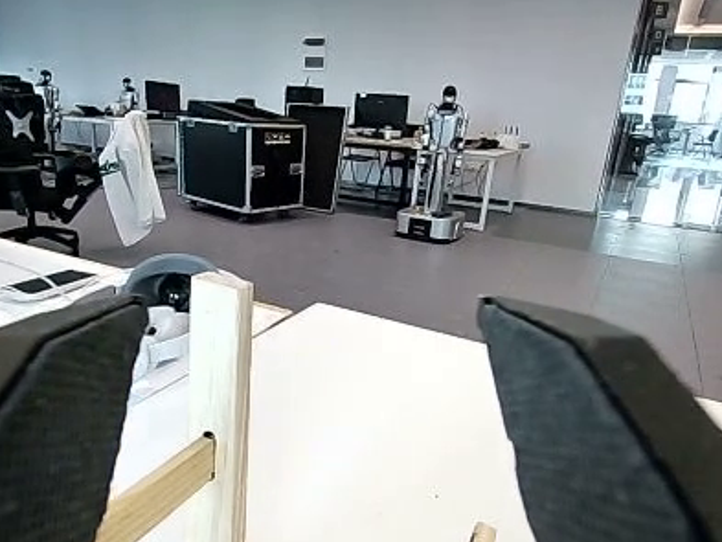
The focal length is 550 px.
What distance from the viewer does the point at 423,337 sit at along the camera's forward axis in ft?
2.752

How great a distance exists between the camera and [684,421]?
0.201ft

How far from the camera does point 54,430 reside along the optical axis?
0.063 metres

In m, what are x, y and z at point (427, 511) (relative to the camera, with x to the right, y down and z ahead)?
(0.056, 0.210, 0.491)

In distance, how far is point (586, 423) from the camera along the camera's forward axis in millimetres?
67

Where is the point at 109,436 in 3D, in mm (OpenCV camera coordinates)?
(-36, 24, 77)

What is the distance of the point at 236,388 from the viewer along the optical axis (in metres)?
0.319

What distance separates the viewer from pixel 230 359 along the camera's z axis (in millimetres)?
317

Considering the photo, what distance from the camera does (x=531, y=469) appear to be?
3.09 inches

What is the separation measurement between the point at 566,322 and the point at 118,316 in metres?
0.064

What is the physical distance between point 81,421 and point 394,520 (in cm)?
45.3

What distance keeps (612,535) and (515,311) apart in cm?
3.2

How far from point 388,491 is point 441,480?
0.182ft

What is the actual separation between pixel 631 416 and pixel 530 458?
2.1 centimetres

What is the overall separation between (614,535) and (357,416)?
574 mm

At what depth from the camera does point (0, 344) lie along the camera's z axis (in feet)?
0.208

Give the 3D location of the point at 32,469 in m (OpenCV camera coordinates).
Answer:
(-0.036, 0.022, 0.058)

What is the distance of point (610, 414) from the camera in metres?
0.063
